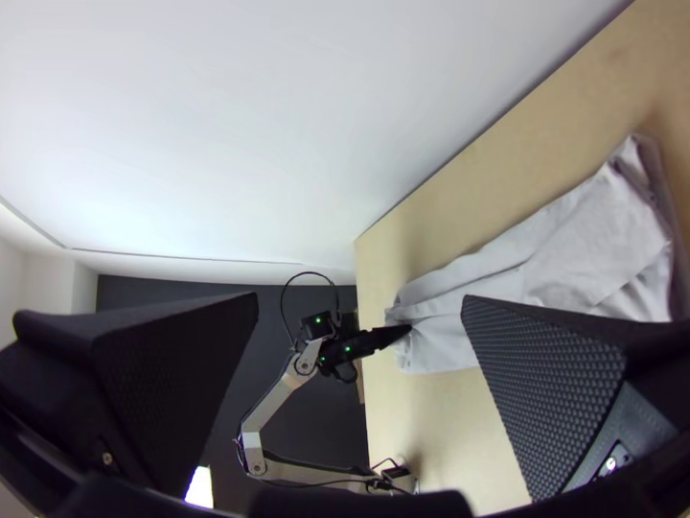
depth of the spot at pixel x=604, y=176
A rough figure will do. approximately 25 centimetres
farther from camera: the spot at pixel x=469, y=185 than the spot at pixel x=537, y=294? yes
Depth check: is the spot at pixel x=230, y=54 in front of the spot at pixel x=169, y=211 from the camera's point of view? yes
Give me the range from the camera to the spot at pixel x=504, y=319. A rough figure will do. approximately 8 centimetres
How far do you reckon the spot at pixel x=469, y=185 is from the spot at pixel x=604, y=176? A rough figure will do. approximately 26 centimetres
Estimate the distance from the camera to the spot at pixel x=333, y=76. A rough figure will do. approximately 38 centimetres
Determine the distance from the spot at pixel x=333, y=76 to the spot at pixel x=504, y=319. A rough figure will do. approximately 40 centimetres
